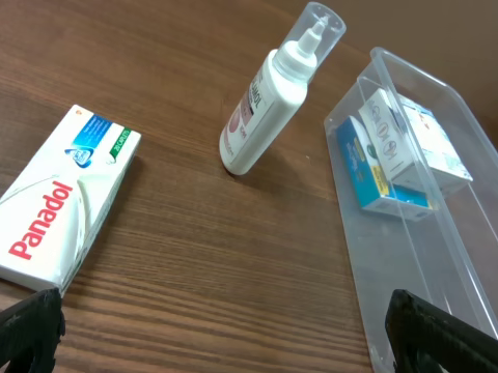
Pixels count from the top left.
Q1. Need depth of the container at 432,260 from the camera.
A1. Around 22.3 cm.

Q2. Need depth of the small white bottle from the camera.
A2. Around 23.3 cm.

Q3. Gripper pointing at the small white bottle with under 2.8 cm of offset from its axis? Return a boolean.
A3. False

